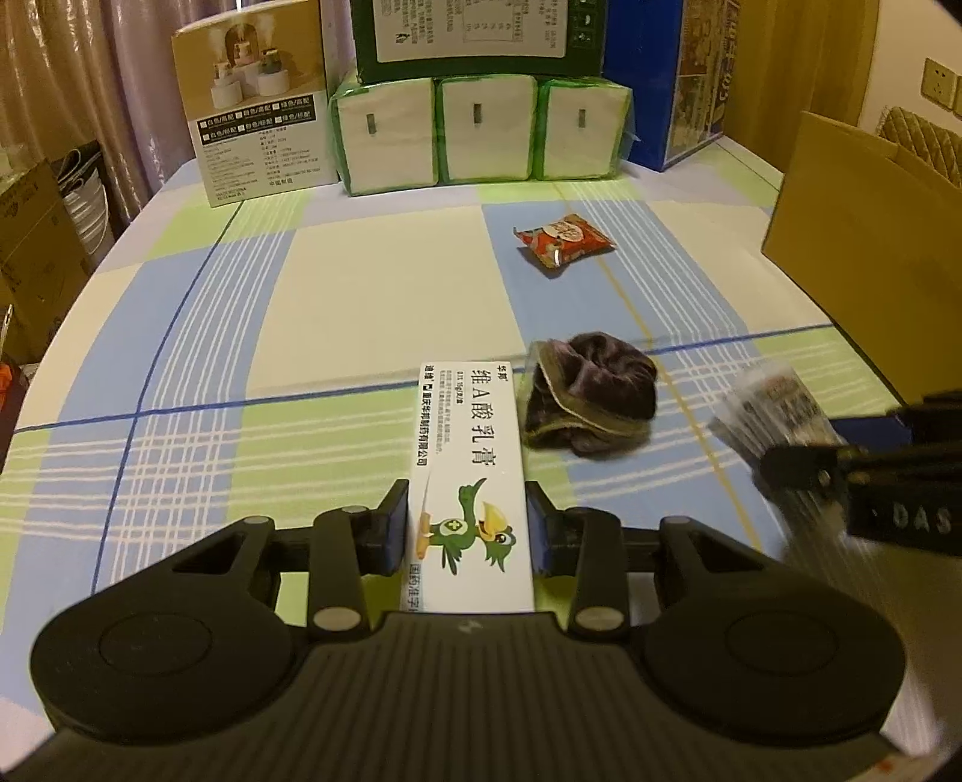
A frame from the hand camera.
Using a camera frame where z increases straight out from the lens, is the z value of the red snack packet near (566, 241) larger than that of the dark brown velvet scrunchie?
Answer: yes
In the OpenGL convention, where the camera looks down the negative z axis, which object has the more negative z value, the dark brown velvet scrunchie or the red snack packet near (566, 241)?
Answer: the red snack packet
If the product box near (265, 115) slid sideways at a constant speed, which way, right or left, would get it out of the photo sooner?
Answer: left
